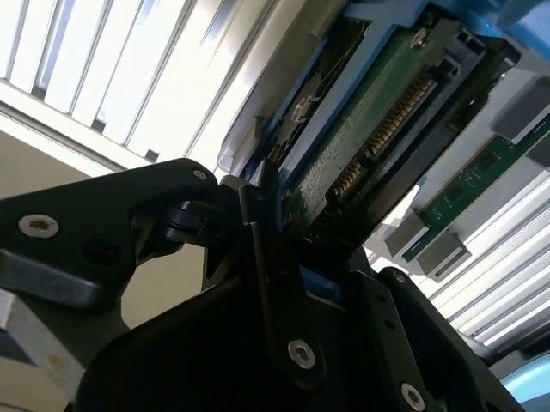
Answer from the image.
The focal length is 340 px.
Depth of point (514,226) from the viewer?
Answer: 27.3 centimeters.
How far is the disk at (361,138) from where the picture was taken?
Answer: 10.2 centimeters.
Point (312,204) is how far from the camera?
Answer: 11.4 centimeters.
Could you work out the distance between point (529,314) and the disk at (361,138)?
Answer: 34.4 centimeters.
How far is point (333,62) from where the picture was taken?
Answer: 15.2 centimeters.
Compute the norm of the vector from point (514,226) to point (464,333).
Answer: 13.9 centimeters.
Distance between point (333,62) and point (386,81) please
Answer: 5.8 centimeters.
